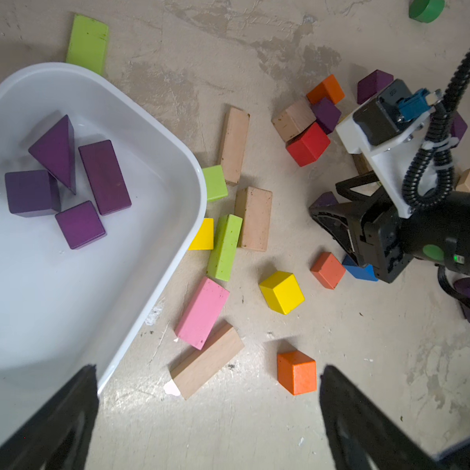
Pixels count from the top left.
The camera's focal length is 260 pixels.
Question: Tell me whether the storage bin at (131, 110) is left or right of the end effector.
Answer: left

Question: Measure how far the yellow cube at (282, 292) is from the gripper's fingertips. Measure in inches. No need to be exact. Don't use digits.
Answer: seven inches

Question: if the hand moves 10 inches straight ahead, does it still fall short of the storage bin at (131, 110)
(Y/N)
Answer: N

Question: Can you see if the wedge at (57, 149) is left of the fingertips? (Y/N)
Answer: Y

